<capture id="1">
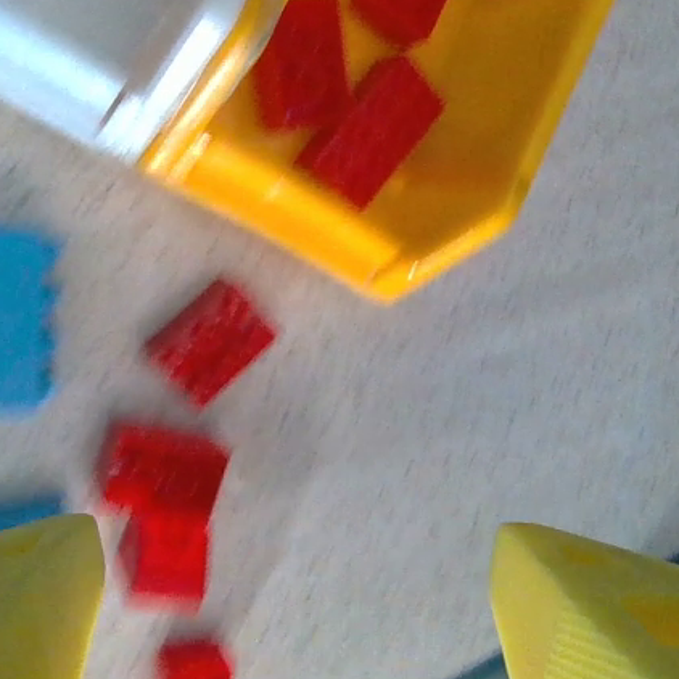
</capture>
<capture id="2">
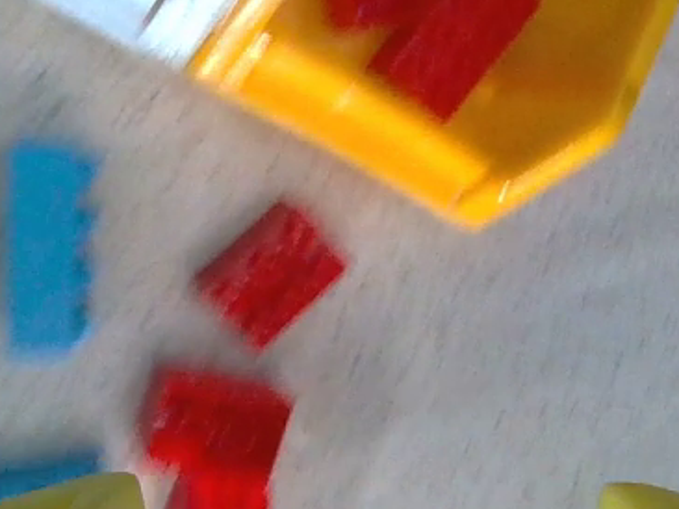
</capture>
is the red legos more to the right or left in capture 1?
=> Left
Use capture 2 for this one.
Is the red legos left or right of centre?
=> Left
